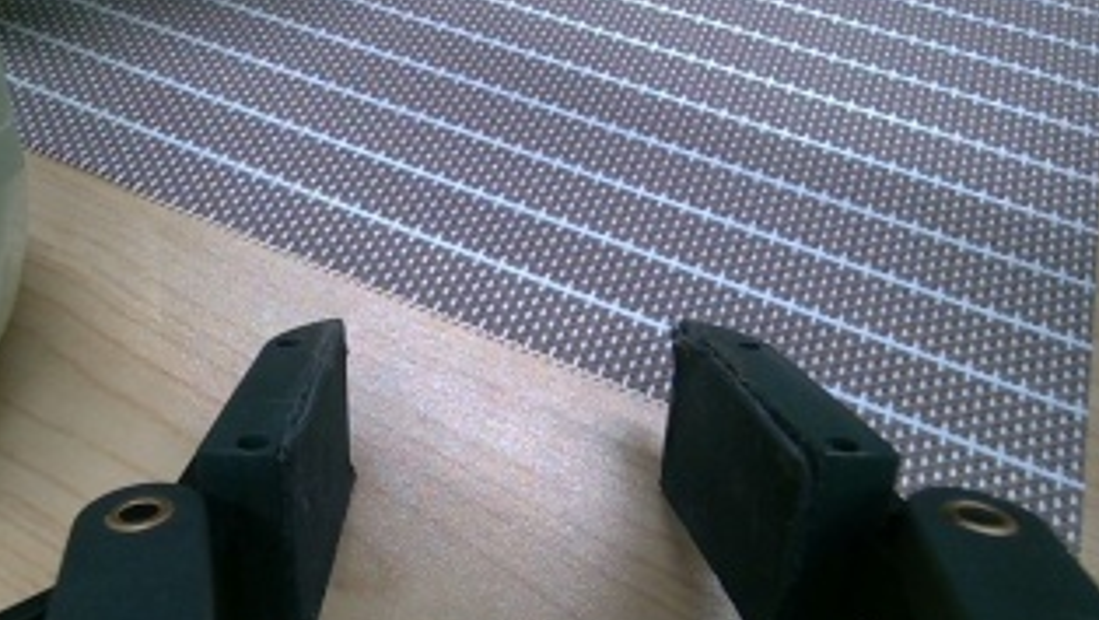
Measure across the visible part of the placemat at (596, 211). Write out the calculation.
Physical size: about 17.1 cm
Edge pixels: (120, 182), (1094, 242)
Size in the image = sqrt((1094 - 120)^2 + (242 - 182)^2) = 976 px
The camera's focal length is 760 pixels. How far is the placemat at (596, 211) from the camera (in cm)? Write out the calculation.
Depth = focal length * physical size / size in the image = 760 * 17.1 / 976 = 13.3 cm
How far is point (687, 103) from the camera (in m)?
0.146
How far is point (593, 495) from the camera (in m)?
0.108
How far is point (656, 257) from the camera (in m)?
0.128
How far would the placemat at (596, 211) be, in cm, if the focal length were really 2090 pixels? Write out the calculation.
Depth = focal length * physical size / size in the image = 2090 * 17.1 / 976 = 36.6 cm
